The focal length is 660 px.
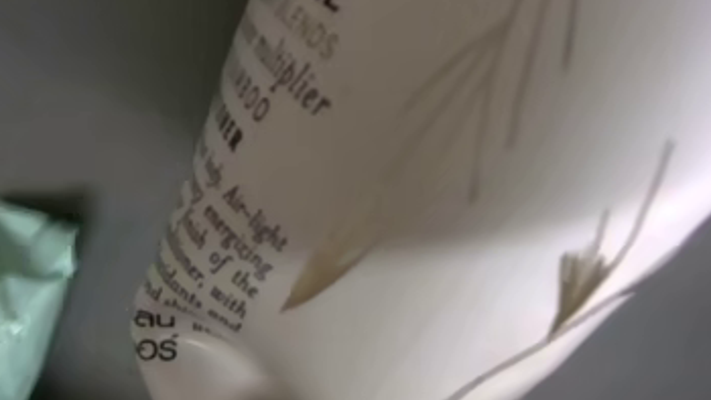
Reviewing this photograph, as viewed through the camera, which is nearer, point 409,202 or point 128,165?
point 409,202

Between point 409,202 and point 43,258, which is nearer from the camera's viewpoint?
point 409,202

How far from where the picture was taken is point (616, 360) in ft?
0.428

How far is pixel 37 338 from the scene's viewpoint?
0.418ft

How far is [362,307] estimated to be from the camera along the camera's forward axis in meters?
0.062

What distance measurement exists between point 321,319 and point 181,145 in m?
0.070

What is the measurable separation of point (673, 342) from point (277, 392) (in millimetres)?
93

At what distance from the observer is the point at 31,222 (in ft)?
0.413

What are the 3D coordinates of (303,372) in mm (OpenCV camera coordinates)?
(-5, 17, 64)

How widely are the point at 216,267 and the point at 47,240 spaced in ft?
0.244

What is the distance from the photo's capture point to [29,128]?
0.401ft

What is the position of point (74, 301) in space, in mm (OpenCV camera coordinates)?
(-59, 21, 133)

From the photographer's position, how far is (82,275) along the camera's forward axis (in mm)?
131

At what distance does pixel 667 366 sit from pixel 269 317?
0.316 feet

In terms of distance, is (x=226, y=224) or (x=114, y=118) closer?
(x=226, y=224)

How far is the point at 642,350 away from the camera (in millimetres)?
129

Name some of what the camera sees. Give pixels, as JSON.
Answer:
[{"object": "white tube", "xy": [494, 120]}]

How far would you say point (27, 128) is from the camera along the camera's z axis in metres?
0.122
